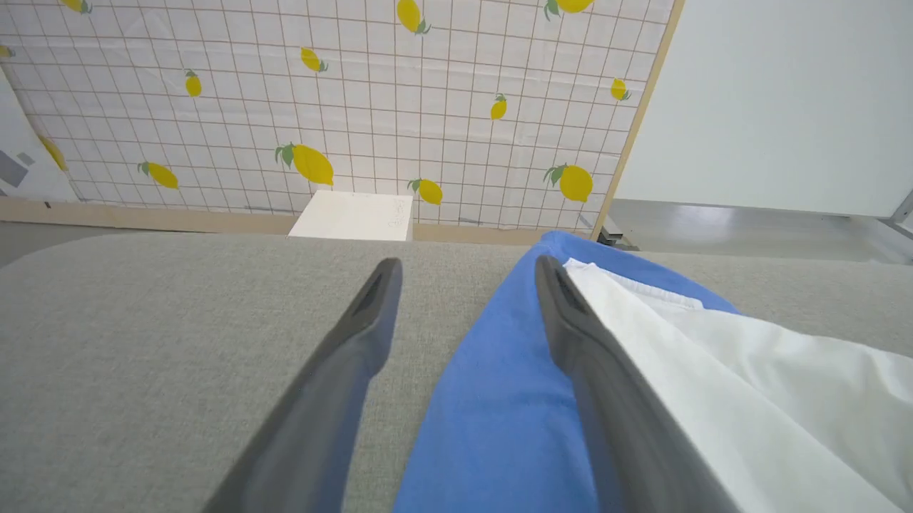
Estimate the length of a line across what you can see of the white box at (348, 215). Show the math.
True span ≈ 22.8 cm
Edges: (302, 213), (411, 218)
Span in pixels = sqrt((411 - 302)^2 + (218 - 213)^2) = 109 px
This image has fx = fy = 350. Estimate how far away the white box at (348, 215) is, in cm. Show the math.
Distance from the camera = focal length * true span / span in pixels = 350 * 22.8 / 109 = 73.2 cm
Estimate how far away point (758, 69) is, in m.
0.848
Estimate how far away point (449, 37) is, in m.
0.625
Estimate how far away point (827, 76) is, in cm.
85.9
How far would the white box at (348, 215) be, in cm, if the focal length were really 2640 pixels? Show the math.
Distance from the camera = focal length * true span / span in pixels = 2640 * 22.8 / 109 = 552.2 cm
